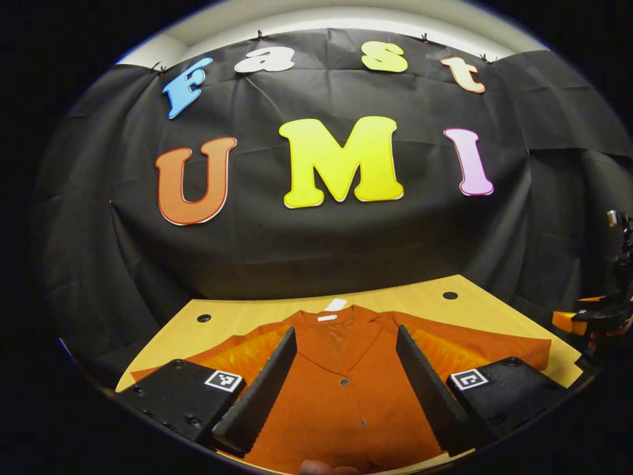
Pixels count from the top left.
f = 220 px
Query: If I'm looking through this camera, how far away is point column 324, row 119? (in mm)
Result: 555 millimetres
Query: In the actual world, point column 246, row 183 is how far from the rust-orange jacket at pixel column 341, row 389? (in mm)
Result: 622 millimetres
